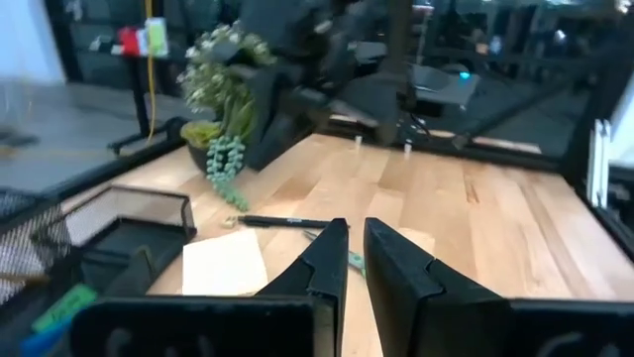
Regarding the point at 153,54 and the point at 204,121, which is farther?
the point at 153,54

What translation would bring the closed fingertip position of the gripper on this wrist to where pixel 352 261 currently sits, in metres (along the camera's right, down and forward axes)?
(0.025, 0.068, 0.243)

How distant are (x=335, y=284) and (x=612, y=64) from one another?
27.23 inches

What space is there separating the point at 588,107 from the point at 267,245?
1.973 ft

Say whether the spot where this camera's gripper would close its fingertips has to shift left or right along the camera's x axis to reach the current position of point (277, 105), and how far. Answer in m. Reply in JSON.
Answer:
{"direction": "left", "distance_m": 0.046}

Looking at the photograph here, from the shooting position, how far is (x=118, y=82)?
3.878m

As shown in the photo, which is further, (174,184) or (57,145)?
(57,145)

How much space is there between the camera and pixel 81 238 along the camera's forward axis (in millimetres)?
337

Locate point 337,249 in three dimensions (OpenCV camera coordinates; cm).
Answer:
(0.4, 1.7, 8.2)

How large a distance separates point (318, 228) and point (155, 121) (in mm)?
3240

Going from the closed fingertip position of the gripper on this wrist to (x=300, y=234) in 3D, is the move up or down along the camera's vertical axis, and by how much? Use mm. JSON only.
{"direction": "down", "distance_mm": 46}

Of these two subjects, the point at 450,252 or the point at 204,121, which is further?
the point at 204,121

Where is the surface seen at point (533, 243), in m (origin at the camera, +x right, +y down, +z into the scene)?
(0.278, 0.080, 0.414)

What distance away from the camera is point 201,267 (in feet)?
1.051

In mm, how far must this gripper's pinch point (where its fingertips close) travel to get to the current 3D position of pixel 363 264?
253

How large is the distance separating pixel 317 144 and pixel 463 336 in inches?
25.57

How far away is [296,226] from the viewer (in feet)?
1.349

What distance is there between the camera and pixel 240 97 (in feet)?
1.631

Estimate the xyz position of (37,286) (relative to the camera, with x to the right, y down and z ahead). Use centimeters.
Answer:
(-24.7, 9.1, 27.8)

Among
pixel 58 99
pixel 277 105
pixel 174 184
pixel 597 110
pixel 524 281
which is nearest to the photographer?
pixel 277 105

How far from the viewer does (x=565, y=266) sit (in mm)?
377

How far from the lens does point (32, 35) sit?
138.87 inches

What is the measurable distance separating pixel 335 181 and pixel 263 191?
0.121m

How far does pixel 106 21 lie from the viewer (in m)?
3.609

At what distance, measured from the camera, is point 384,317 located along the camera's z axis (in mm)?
81

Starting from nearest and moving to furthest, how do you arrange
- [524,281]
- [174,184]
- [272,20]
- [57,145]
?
[272,20] → [524,281] → [174,184] → [57,145]

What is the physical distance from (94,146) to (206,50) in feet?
8.545
